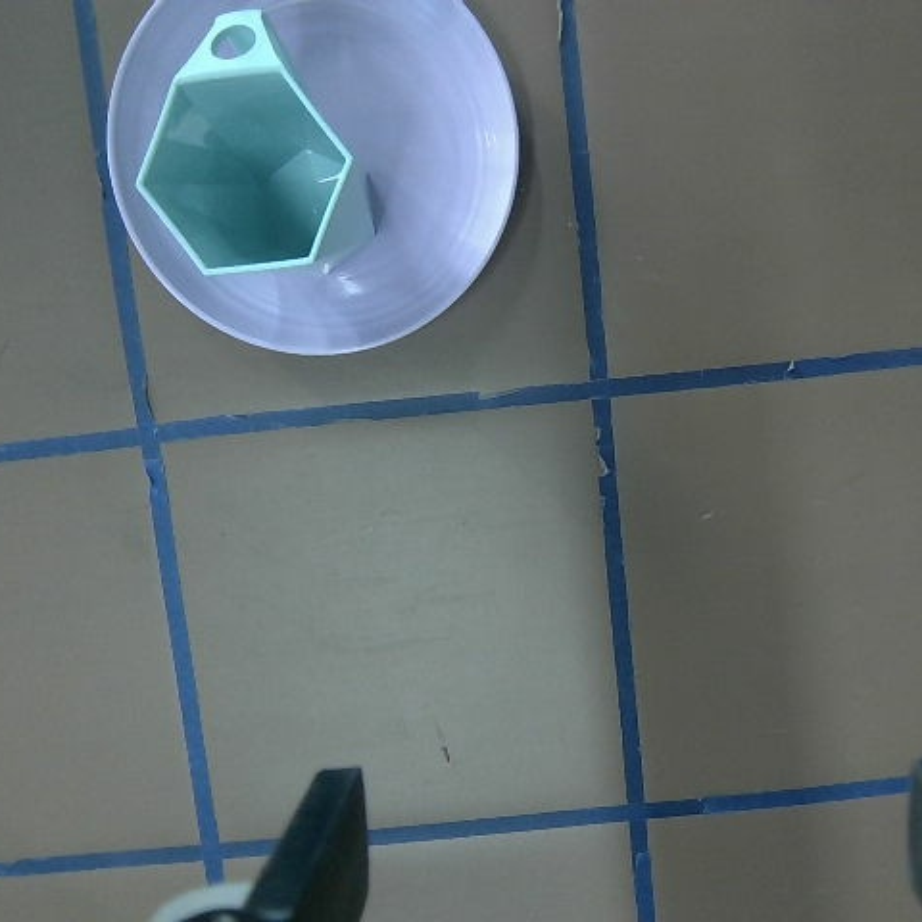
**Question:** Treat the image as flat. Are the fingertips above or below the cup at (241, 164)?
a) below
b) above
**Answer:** a

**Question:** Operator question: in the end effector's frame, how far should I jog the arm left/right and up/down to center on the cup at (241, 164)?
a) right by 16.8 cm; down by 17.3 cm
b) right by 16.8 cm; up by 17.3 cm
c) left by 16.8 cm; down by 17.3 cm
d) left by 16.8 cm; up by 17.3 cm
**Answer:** d

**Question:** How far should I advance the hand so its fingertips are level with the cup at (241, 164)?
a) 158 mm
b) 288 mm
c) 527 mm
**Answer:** b

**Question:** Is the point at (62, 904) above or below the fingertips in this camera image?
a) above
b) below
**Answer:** b

